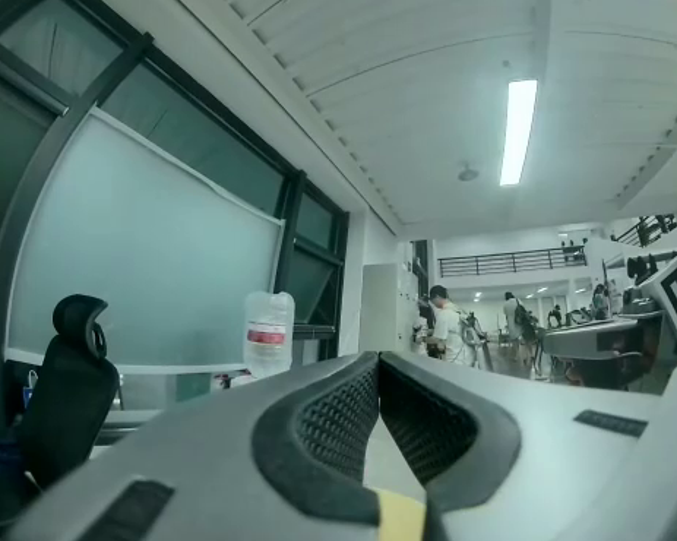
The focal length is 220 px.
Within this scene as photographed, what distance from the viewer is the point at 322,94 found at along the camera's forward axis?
145.1cm

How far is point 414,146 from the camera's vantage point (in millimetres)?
1860

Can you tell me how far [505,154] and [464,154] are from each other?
1.837ft

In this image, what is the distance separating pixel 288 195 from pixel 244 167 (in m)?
0.478

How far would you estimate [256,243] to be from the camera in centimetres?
170.1

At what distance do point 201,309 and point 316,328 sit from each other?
111.0cm

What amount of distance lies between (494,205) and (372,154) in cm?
190.2

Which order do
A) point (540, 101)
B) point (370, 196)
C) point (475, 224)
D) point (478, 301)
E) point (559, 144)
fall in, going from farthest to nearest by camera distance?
1. point (478, 301)
2. point (475, 224)
3. point (370, 196)
4. point (559, 144)
5. point (540, 101)

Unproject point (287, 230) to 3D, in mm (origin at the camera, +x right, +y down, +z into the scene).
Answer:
(-444, -341, 1882)

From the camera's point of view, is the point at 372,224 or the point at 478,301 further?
the point at 478,301

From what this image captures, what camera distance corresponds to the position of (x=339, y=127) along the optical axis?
1791 millimetres

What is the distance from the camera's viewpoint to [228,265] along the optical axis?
1498 millimetres

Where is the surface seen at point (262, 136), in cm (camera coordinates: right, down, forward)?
(-65.7, -108.5, 161.8)

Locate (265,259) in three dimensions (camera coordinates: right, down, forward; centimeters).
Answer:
(-59.2, -8.3, 177.6)

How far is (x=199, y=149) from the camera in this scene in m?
1.308

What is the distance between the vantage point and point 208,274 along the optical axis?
53.66 inches

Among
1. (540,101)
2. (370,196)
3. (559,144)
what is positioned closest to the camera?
(540,101)

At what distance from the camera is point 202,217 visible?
4.324 feet

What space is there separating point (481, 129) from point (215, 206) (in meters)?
2.230

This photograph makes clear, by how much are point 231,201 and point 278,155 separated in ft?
2.163

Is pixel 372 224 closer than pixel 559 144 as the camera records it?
No

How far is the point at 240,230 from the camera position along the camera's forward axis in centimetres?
157.5
